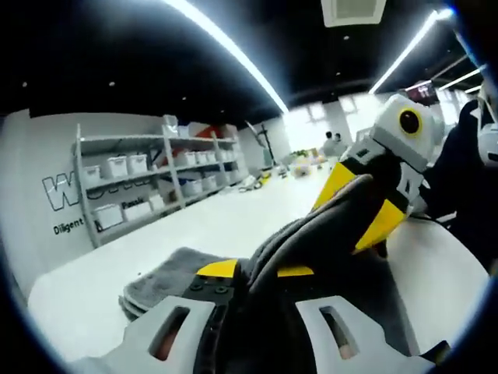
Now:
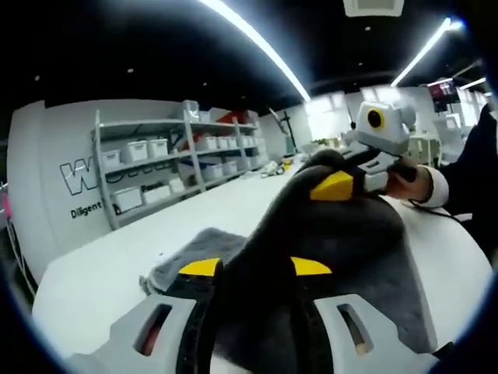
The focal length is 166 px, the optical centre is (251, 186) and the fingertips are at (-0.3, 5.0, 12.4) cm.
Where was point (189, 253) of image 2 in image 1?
[162, 273]
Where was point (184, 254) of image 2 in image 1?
[157, 273]
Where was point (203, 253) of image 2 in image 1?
[177, 273]
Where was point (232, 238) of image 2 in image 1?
[206, 258]
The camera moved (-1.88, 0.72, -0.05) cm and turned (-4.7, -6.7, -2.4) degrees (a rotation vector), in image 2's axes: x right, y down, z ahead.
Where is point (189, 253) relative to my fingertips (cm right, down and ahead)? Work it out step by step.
Same point in image 1: (162, 273)
Lens distortion: too large to triangulate
Depth by eye: about 23.6 cm
Right of the camera: about -9.9 cm
Down from the camera: about 10.7 cm
From the fingertips = (right, down, depth) - fingertips = (-9.9, 10.7, 23.6) - (-0.3, 5.0, 12.4) = (-9.6, 5.7, 11.2) cm
Would closing now pinch that exact spot? no
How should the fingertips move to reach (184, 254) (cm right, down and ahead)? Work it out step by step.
Same point in image 1: (157, 273)
Lens distortion: too large to triangulate
Depth by eye: about 23.4 cm
Right of the camera: about -10.9 cm
Down from the camera: about 10.8 cm
From the fingertips = (right, down, depth) - fingertips = (-10.9, 10.8, 23.4) - (-0.3, 5.0, 12.4) = (-10.6, 5.8, 11.0) cm
Would closing now pinch that exact spot? no
